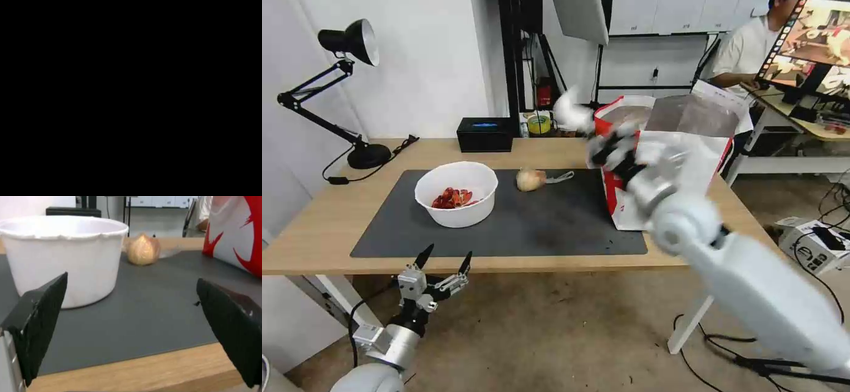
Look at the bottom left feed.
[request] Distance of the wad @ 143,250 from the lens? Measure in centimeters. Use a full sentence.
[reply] In camera coordinates, the wad @ 143,250 has a depth of 44.6 centimetres.
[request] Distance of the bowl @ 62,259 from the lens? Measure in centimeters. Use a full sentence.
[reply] In camera coordinates, the bowl @ 62,259 has a depth of 23.1 centimetres.
